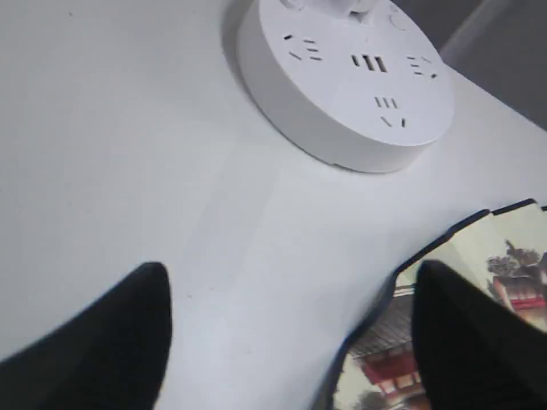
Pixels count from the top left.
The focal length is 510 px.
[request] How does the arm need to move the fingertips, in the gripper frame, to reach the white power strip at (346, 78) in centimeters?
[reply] right: 3.5, then up: 2.0, then forward: 19.5
